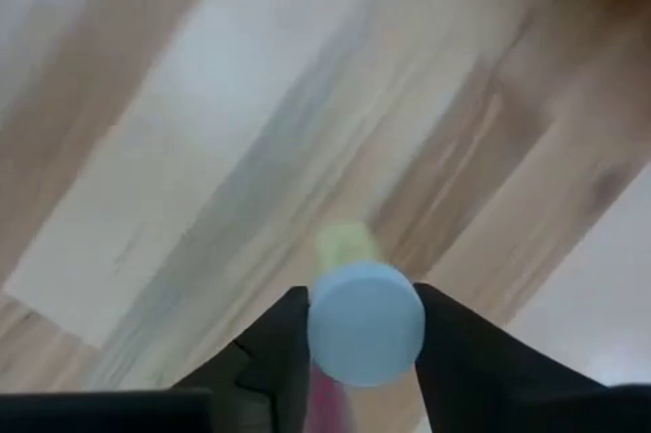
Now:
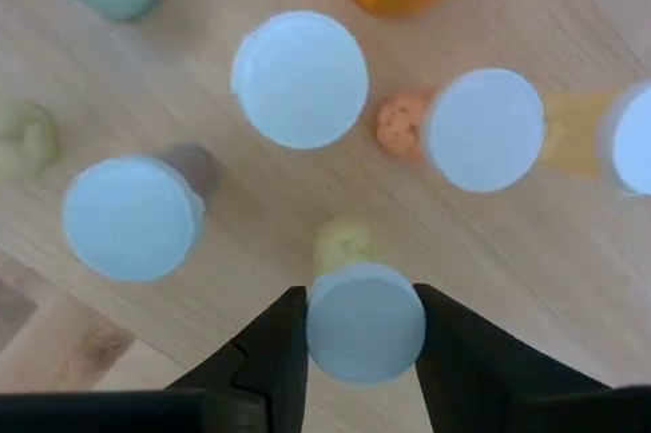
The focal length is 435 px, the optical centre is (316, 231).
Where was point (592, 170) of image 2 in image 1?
out of view
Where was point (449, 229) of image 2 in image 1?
out of view
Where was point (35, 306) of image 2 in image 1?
[547, 124]
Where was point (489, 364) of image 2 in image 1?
on the gripper
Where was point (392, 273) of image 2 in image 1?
moved
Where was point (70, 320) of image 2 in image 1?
[580, 140]
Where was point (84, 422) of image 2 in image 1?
on the gripper
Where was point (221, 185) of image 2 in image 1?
out of view
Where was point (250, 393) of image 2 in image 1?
on the gripper
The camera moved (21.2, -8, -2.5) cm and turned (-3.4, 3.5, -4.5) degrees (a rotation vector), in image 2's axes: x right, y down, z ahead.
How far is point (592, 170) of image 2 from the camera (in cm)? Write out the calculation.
Same point in image 1: out of view, so can't triangulate
Estimated depth ~ 10.6 cm
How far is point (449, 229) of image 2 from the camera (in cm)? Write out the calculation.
Same point in image 1: out of view, so can't triangulate
Estimated depth ~ 16.2 cm
